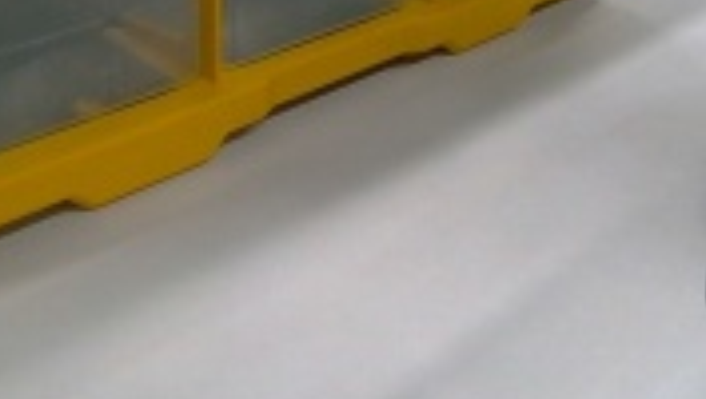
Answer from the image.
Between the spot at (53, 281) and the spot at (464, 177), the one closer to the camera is the spot at (53, 281).
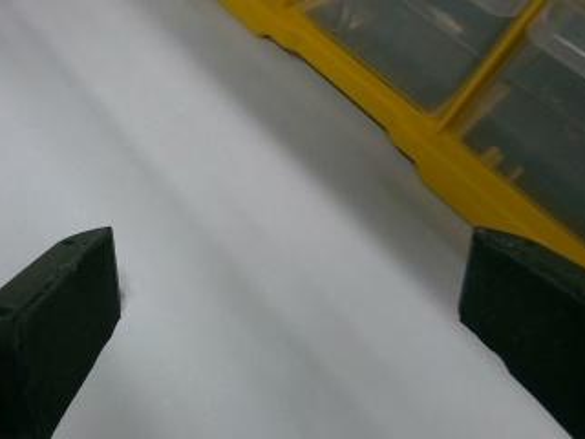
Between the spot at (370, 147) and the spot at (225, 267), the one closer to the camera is the spot at (225, 267).
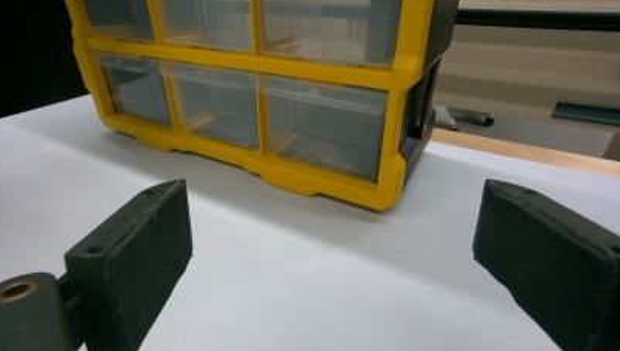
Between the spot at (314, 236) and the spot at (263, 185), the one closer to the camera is the spot at (314, 236).
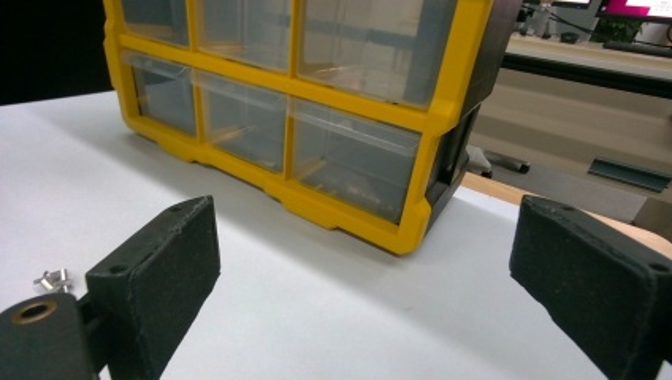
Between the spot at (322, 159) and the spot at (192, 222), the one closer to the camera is the spot at (192, 222).
